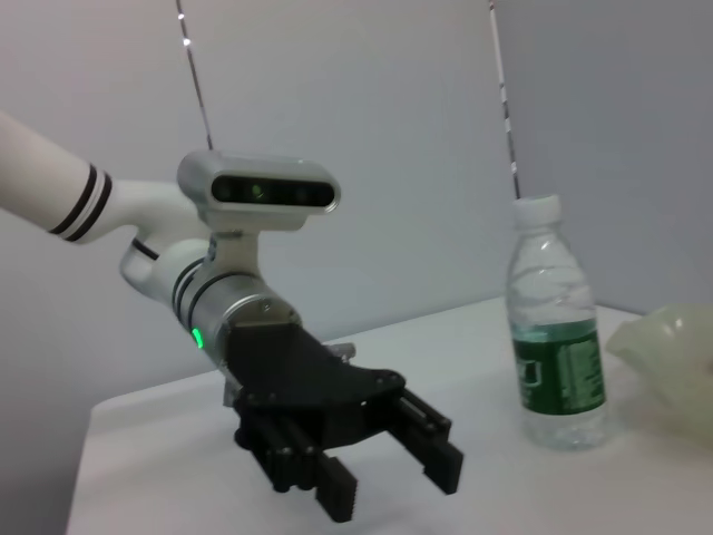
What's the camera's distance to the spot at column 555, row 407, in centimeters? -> 46.4
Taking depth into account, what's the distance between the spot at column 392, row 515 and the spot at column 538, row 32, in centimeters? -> 62.2
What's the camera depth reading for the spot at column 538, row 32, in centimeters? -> 82.4
